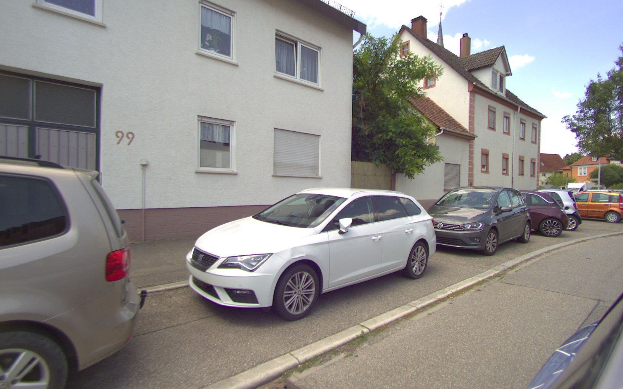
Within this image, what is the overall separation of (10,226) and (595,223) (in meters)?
19.5

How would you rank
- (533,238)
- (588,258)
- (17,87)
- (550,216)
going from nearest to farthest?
(17,87) → (588,258) → (533,238) → (550,216)

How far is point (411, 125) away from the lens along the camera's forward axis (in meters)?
12.3

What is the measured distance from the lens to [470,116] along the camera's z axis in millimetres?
18380

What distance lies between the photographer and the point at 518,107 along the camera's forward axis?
2256 centimetres

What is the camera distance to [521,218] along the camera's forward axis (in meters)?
8.51

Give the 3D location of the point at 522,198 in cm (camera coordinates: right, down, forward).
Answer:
(607, 20, 908)

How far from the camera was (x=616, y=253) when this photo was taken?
25.2ft

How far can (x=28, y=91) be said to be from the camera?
20.8 ft

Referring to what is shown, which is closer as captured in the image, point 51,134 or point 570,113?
point 51,134

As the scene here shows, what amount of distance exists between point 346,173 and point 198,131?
5629mm

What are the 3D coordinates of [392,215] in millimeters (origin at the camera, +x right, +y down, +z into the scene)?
(1320, 365, 4980)

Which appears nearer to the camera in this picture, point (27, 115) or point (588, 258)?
point (27, 115)

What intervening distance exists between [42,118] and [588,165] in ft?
321

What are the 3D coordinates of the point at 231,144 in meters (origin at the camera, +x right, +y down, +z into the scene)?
(-2.11, -1.24, 8.97)

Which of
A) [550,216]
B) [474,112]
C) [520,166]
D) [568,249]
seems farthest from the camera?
[520,166]

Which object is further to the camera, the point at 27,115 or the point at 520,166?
the point at 520,166

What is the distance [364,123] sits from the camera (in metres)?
13.6

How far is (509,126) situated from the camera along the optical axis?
870 inches

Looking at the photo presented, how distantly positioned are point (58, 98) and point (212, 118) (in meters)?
3.23

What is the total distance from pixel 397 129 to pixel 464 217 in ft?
20.3

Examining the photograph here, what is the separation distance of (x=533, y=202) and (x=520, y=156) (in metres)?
15.0

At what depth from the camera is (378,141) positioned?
1341cm
